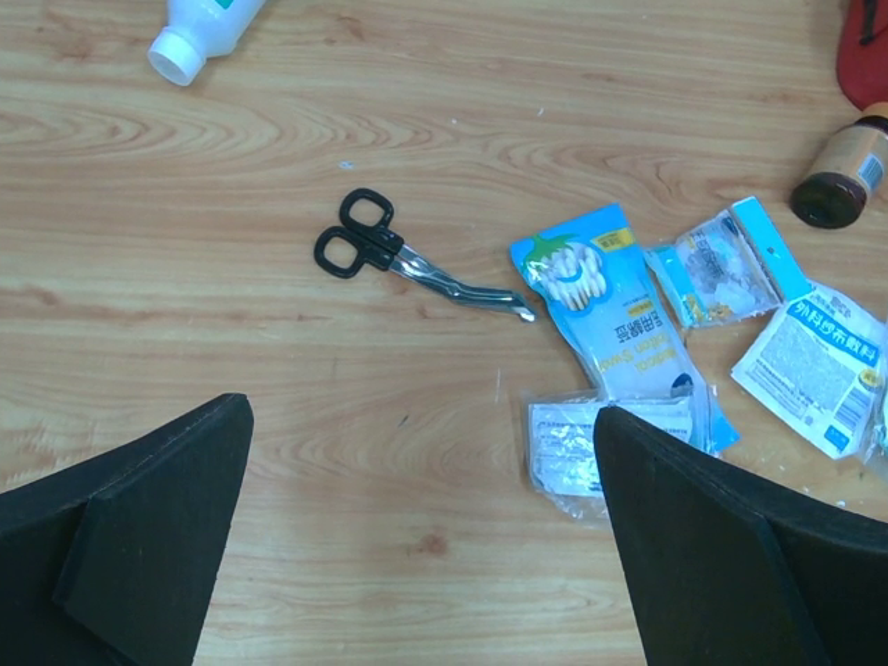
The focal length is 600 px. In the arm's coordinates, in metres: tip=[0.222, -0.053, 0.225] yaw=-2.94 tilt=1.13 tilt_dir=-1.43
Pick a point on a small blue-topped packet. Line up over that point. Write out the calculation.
Small blue-topped packet: at (729, 274)
Where the gripper would land: (374, 459)
Offset right in the picture ≈ 0.230 m
Offset up in the picture ≈ 0.127 m
Picture right, in the arm's axes = (cos(yaw), sin(yaw)) = (cos(-2.94), sin(-2.94)) = (-0.980, -0.200)
Picture up, in the arm's axes = (-sin(yaw), cos(yaw)) = (0.200, -0.980)
Move = offset right · picture right + offset up · picture up = 0.230 · (-0.980, -0.200) + 0.127 · (0.200, -0.980) = (-0.200, -0.170) m
New position = tip + move = (0.222, -0.053) + (-0.200, -0.170) = (0.022, -0.223) m
Distance to move = √((-0.200)² + (-0.170)²) = 0.262 m
Lined up before the move (within 0.02 m)? 0.262 ≥ 0.02, so no
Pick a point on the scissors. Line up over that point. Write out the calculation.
Scissors: at (380, 250)
Where the gripper would land: (374, 459)
Offset right in the picture ≈ -0.002 m
Offset up in the picture ≈ 0.130 m
Picture right, in the arm's axes = (cos(yaw), sin(yaw)) = (cos(-2.94), sin(-2.94)) = (-0.980, -0.200)
Picture up, in the arm's axes = (-sin(yaw), cos(yaw)) = (0.200, -0.980)
Move = offset right · picture right + offset up · picture up = -0.002 · (-0.980, -0.200) + 0.130 · (0.200, -0.980) = (0.028, -0.127) m
New position = tip + move = (0.222, -0.053) + (0.028, -0.127) = (0.250, -0.180) m
Distance to move = √(0.028² + (-0.127)²) = 0.130 m
Lined up before the move (within 0.02 m)? 0.130 ≥ 0.02, so no
